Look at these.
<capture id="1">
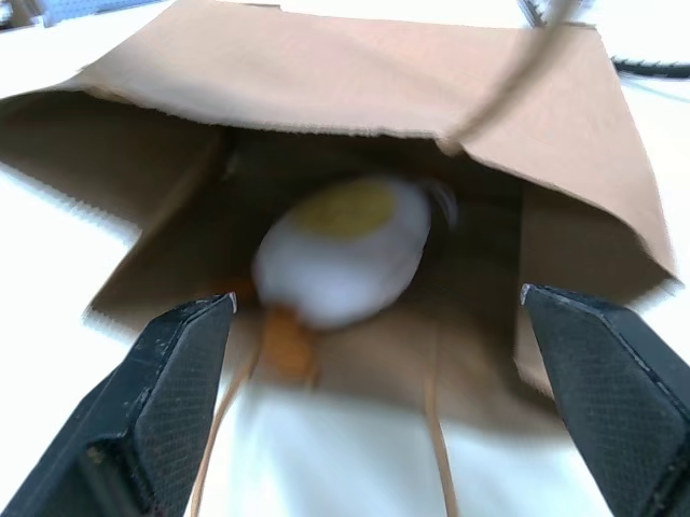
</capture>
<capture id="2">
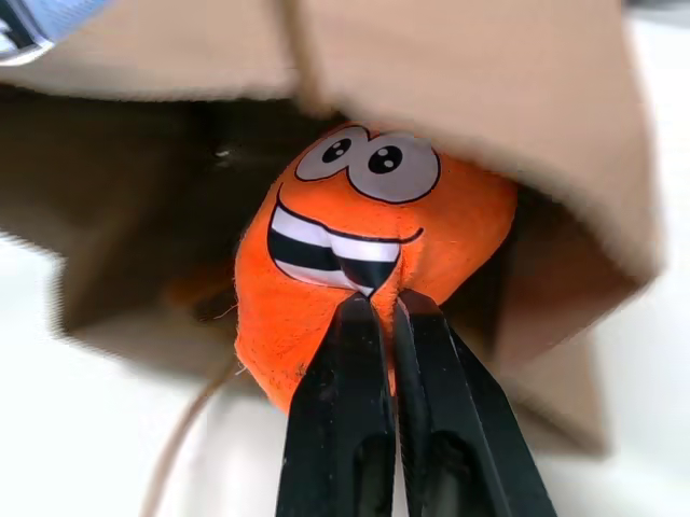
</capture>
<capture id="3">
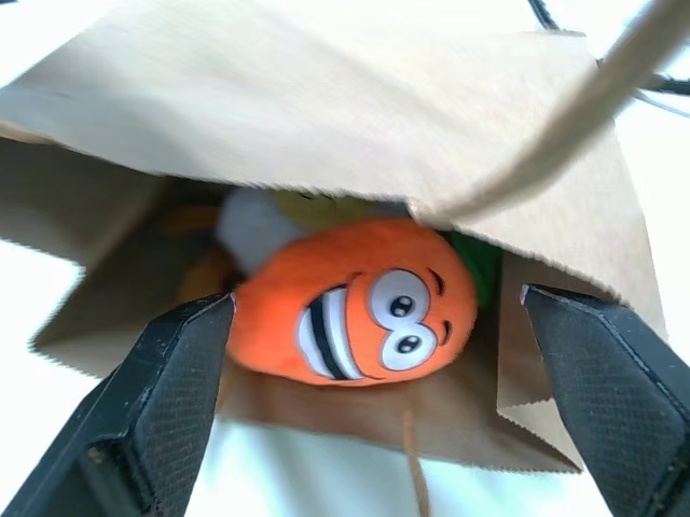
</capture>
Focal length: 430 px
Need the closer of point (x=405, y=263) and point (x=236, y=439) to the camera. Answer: Point (x=405, y=263).
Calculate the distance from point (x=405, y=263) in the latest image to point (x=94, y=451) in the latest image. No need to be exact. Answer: 4in.
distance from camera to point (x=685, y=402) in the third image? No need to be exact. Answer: 2in.
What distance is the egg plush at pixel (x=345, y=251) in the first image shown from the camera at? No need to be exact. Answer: 6in.
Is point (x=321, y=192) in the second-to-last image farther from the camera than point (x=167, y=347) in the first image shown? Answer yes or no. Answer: Yes.
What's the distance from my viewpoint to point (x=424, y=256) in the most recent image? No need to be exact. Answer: 5in.
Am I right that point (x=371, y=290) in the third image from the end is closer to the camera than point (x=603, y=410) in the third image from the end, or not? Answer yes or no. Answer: No.
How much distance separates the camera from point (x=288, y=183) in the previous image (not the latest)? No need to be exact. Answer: 5in.
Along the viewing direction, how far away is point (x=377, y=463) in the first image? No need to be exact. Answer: 6in.
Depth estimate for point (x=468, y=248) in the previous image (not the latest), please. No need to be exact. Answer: 4in.
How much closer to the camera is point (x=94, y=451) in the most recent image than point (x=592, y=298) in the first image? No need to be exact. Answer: 1in.
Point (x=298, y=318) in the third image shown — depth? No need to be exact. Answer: 5in.
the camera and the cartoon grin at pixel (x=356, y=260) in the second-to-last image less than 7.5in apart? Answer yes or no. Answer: Yes.
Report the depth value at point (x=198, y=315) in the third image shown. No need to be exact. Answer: 3in.
